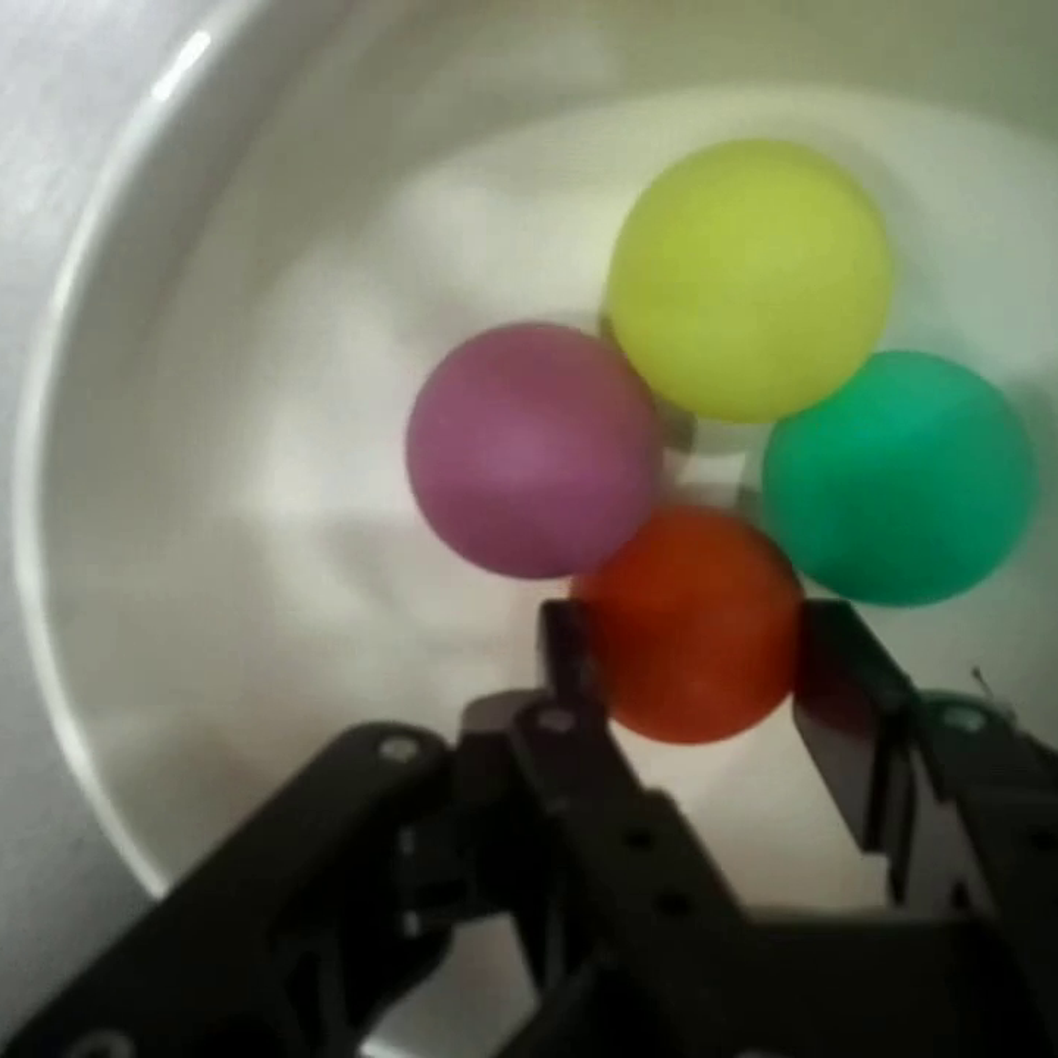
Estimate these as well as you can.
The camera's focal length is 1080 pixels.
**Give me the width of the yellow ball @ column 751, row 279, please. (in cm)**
About 4.0 cm.

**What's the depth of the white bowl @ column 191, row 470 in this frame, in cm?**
16.3 cm from the camera.

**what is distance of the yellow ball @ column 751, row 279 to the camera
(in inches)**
Estimated at 5.8 in.

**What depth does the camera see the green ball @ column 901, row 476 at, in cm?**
Depth: 15.9 cm.

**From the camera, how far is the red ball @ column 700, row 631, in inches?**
Somewhere near 6.4 in.

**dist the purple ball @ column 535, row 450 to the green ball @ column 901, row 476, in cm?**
They're about 5.4 cm apart.

